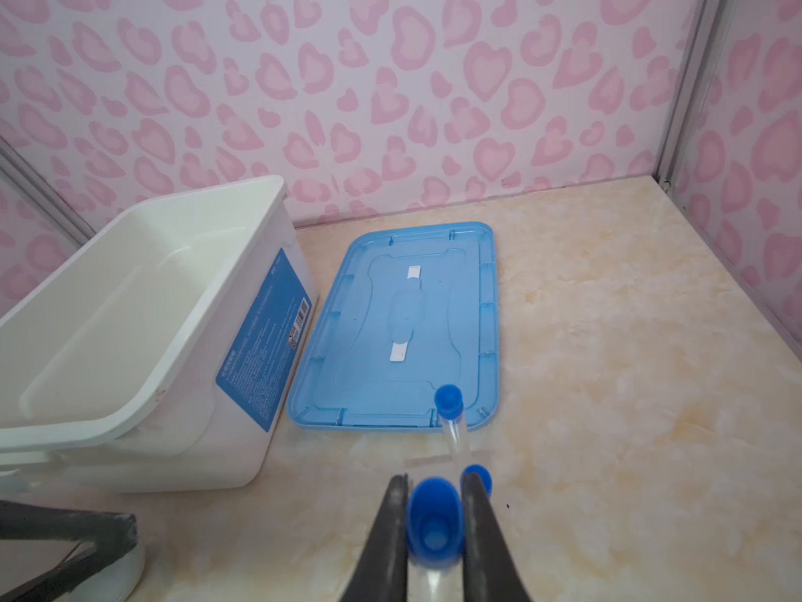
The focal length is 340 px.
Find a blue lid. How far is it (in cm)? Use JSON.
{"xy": [406, 329], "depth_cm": 44.1}
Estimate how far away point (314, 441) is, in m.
0.37
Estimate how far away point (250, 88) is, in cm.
55.5
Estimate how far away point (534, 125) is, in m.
0.57
